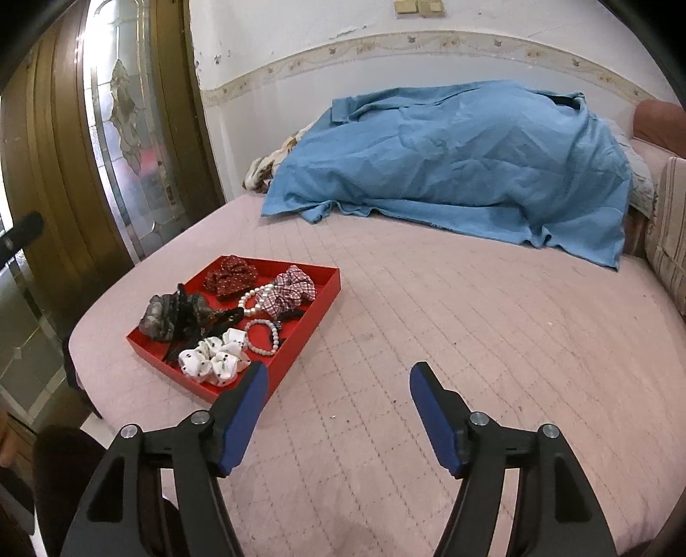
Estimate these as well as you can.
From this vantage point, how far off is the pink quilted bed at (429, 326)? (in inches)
12.1 inches from the camera.
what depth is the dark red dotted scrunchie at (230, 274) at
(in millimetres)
That's 406 millimetres.
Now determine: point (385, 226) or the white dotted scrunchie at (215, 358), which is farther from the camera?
Point (385, 226), it's more distant.
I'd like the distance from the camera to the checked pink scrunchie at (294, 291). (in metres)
It's roughly 0.343 metres from the lens.
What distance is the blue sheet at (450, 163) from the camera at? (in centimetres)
Roughly 48.6 centimetres from the viewpoint.
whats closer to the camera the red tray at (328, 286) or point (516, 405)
point (516, 405)
